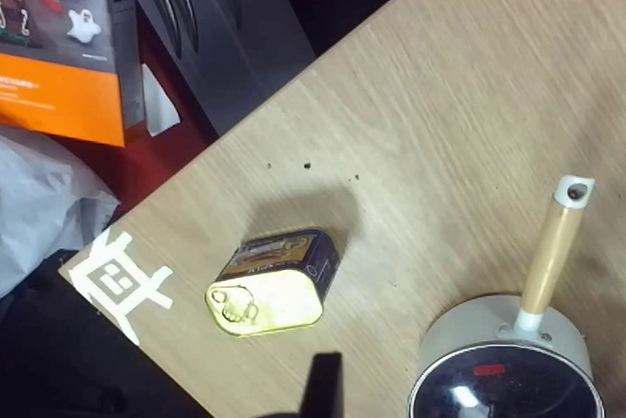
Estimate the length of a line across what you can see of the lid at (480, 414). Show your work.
True size ≈ 16.8 cm
Edge pixels: (409, 414), (602, 414)
Apparent size = 602 − 409 = 193 px
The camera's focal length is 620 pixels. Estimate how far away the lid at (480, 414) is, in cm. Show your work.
Distance = focal length × true size / apparent size = 620 × 16.8 / 193 = 54.0 cm
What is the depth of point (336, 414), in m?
0.133
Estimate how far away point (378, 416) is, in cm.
69.1
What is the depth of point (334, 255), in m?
0.568
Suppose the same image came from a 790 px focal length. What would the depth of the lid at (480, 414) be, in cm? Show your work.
Distance = focal length × true size / apparent size = 790 × 16.8 / 193 = 68.8 cm
